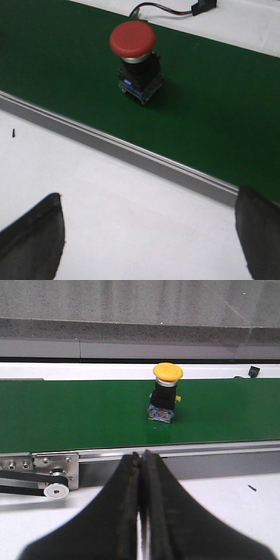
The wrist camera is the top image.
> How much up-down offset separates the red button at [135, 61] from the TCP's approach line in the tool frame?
up by 4.3 cm
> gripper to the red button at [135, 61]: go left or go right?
left
